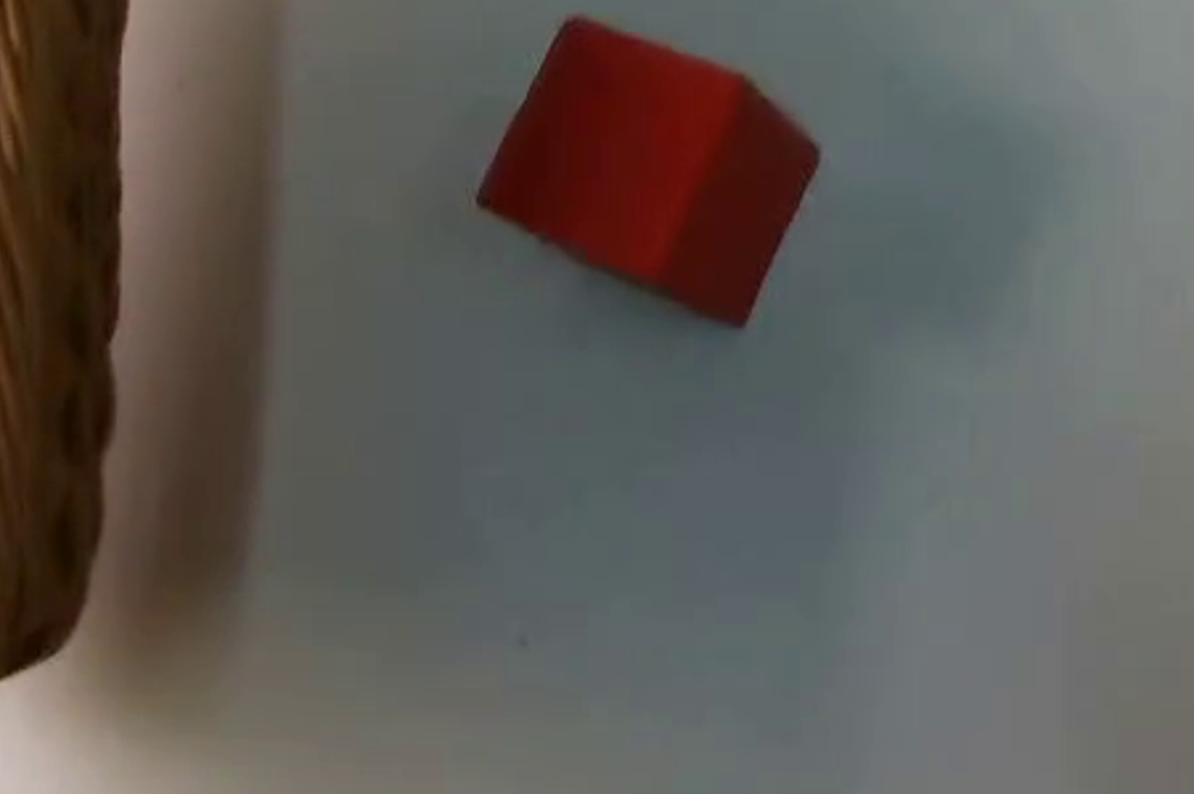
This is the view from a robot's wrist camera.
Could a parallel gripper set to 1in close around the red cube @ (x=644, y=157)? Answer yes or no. no
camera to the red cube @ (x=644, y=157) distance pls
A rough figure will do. 34cm
